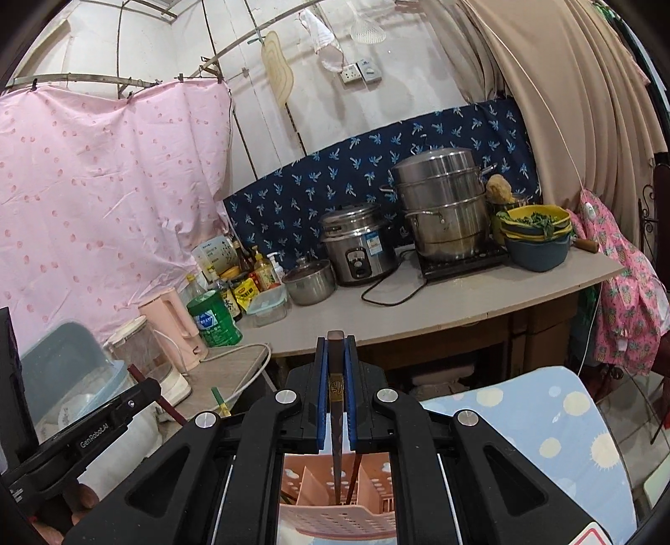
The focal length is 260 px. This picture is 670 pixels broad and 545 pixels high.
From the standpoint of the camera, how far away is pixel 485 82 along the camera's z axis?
706 millimetres

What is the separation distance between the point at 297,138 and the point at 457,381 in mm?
1331

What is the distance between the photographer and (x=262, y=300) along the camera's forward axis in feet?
3.001

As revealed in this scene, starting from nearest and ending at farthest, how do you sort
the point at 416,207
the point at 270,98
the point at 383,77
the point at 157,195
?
the point at 416,207 → the point at 157,195 → the point at 383,77 → the point at 270,98

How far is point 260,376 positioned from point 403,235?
79.6cm

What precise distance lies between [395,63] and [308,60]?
16.36 inches

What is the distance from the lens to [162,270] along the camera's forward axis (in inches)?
31.36

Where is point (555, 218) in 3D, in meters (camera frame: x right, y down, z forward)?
(0.589, -0.169, 0.497)

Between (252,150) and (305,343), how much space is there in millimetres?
1018

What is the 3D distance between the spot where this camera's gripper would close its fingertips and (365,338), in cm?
49.3

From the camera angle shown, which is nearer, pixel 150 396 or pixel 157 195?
pixel 150 396

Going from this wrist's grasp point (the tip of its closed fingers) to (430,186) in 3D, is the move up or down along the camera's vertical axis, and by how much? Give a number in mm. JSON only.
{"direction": "up", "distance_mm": 296}

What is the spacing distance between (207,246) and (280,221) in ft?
1.196

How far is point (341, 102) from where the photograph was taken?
0.991 m

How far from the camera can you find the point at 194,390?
551 millimetres

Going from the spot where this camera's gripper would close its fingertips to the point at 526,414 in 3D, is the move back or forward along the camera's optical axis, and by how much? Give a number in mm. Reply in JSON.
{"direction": "forward", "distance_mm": 151}

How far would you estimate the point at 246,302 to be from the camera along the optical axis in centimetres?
100.4

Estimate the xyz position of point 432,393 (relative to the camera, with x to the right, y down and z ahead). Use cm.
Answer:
(41.1, 47.8, 98.6)

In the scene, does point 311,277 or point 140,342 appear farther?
point 311,277

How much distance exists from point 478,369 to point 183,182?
1.512m

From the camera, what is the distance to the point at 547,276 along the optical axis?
0.531m

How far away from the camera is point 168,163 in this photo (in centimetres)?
83.9

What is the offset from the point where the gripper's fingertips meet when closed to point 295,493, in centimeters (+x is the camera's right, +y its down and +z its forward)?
(-5.4, 23.3, 11.8)

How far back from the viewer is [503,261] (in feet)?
2.228

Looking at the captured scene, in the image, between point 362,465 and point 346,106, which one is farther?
point 346,106

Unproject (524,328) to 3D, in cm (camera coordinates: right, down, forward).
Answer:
(58.0, 14.4, 63.9)

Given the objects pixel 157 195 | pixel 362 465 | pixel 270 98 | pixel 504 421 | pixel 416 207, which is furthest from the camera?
pixel 270 98
